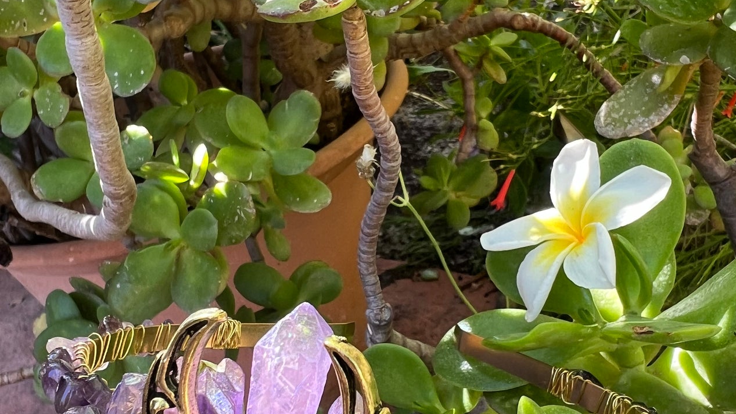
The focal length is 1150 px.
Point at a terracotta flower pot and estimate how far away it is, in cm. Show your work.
Position in the image: (298, 227)
Endpoints: (29, 291), (368, 193)
Apparent span = sqrt((368 - 29)^2 + (291 - 193)^2) = 353 px
True span ≈ 21.7 cm
Depth = focal length * true span / apparent span = 1150 * 21.7 / 353 = 70.7 cm
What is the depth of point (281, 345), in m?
0.345
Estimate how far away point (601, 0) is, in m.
0.874
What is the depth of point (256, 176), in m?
0.545
